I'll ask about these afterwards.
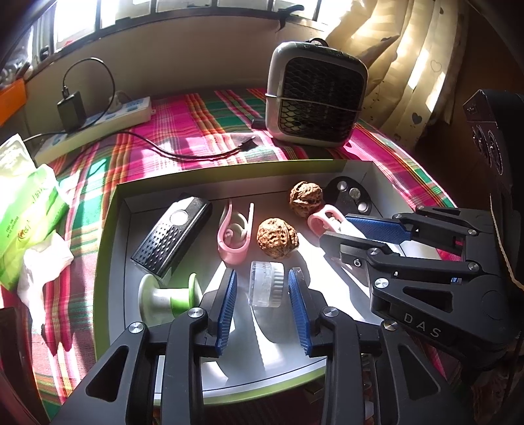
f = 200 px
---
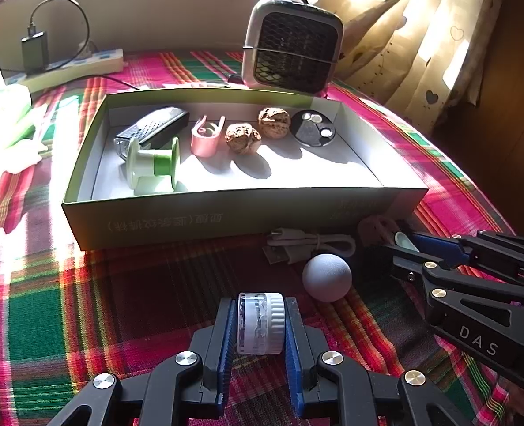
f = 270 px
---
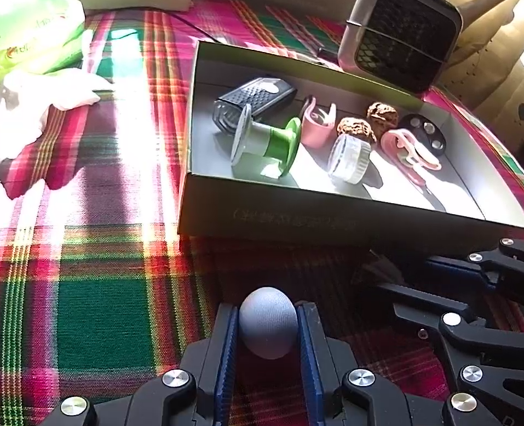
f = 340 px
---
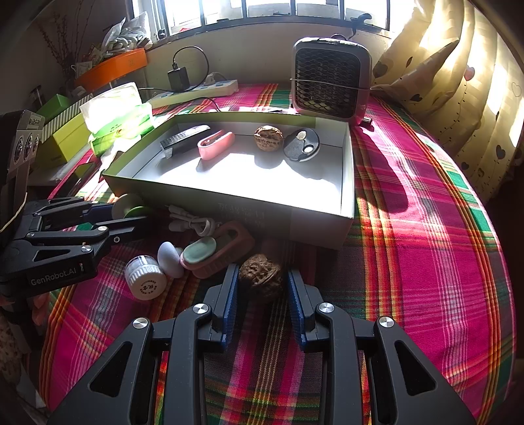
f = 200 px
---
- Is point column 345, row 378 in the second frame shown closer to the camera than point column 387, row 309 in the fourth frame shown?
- yes
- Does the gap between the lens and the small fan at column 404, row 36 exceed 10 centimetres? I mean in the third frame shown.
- yes
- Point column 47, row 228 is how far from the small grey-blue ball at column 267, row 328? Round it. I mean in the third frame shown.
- about 10 centimetres
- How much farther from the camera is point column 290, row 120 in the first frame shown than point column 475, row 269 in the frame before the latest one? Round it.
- 8 centimetres
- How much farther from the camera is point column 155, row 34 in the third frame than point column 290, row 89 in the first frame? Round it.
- 10 centimetres
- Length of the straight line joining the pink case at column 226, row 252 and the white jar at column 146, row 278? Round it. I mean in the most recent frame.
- about 5 centimetres
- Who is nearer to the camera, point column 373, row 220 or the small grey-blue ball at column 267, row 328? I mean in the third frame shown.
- the small grey-blue ball at column 267, row 328
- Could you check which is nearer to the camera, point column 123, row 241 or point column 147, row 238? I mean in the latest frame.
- point column 123, row 241
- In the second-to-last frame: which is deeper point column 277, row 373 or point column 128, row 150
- point column 128, row 150
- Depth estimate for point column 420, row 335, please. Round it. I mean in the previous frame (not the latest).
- about 12 centimetres
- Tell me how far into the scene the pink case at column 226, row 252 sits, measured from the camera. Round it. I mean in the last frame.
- about 12 centimetres
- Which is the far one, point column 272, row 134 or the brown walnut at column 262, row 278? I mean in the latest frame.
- point column 272, row 134
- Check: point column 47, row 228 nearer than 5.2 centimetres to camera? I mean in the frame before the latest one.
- no
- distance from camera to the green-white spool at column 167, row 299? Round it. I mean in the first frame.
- about 9 centimetres
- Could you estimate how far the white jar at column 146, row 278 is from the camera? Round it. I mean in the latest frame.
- about 11 centimetres
